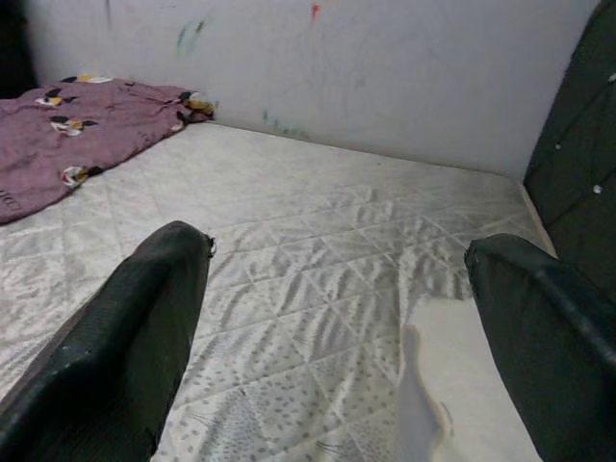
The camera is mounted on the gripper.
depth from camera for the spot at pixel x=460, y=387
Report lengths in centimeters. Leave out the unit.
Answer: 38
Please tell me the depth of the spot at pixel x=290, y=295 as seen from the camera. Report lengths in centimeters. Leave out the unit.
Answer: 67
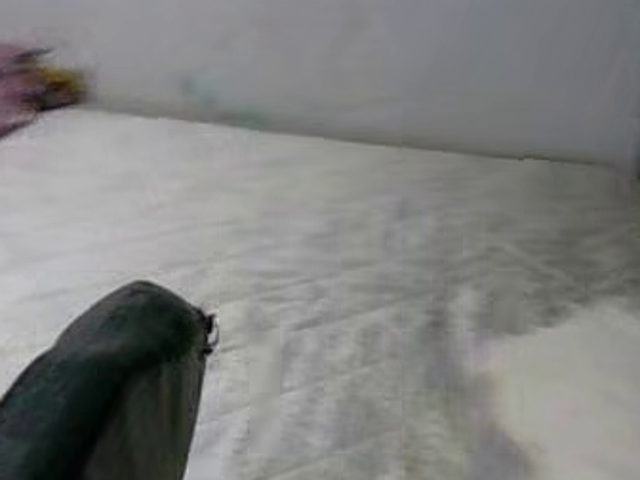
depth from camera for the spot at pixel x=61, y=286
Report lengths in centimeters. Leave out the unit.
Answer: 94
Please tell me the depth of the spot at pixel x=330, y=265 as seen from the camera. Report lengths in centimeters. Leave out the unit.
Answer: 101
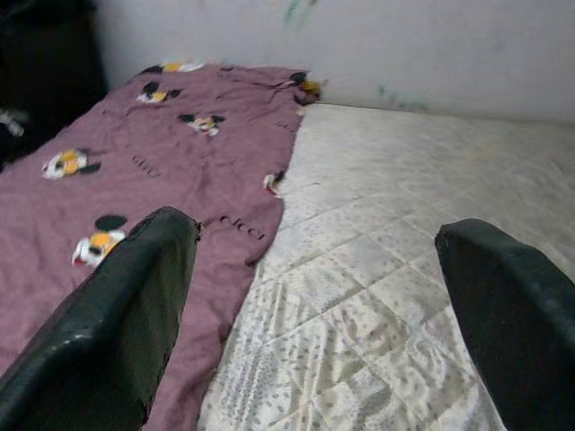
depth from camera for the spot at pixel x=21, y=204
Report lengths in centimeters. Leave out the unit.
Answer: 72
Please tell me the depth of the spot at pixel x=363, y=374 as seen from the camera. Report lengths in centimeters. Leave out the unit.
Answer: 46
